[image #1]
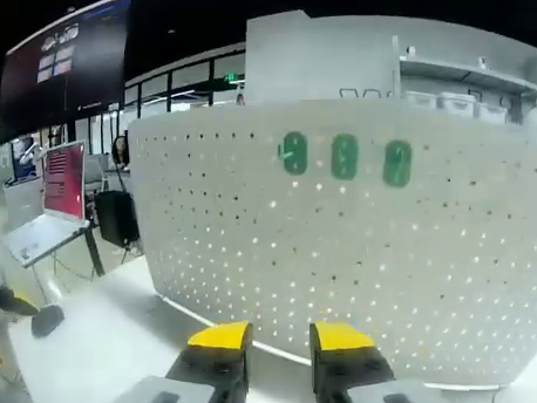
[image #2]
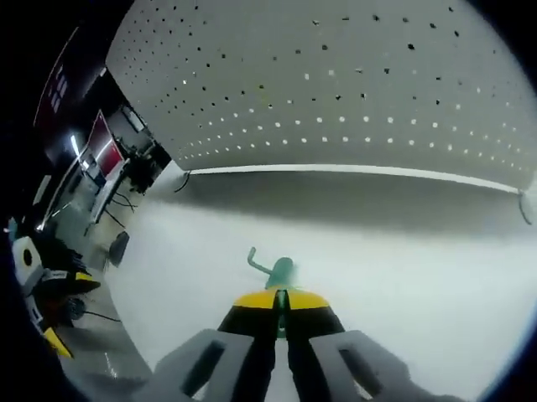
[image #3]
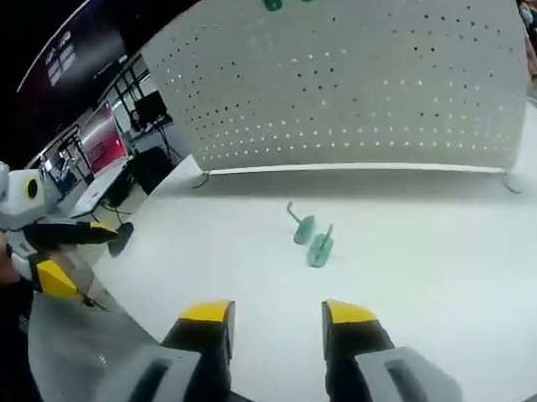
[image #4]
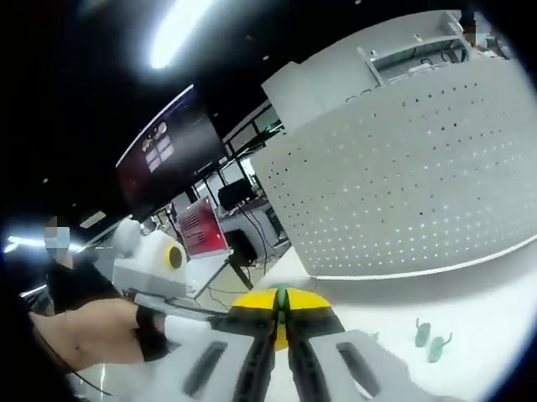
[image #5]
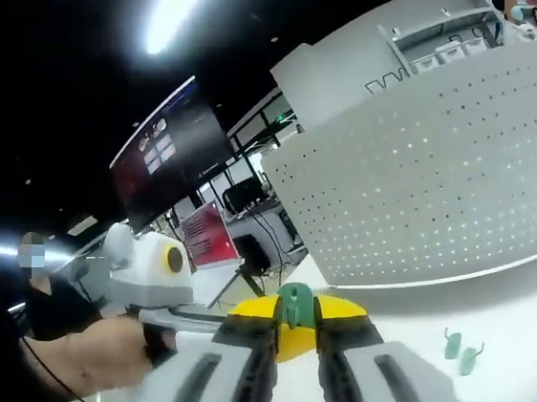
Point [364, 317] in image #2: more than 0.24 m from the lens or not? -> No.
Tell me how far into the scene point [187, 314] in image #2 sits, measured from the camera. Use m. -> 0.17
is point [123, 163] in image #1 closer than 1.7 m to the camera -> No.
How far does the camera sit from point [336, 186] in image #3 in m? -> 0.34
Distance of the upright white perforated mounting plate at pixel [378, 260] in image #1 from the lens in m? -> 0.24
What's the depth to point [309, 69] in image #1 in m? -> 2.48
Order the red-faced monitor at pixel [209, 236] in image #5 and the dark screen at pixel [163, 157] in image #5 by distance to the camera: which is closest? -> dark screen
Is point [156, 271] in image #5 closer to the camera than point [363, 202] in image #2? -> Yes.
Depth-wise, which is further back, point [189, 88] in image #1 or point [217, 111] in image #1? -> point [189, 88] in image #1
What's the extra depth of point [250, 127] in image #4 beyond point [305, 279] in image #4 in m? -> 3.56
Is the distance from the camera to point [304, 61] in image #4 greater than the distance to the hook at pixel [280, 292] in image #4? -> Yes.
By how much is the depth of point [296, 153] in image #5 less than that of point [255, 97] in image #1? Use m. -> 2.36
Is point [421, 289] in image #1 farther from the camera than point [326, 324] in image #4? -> Yes.
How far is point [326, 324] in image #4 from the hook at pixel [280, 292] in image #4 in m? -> 0.04
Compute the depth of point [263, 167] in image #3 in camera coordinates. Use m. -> 0.46
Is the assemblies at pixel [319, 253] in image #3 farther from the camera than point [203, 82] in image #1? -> No.
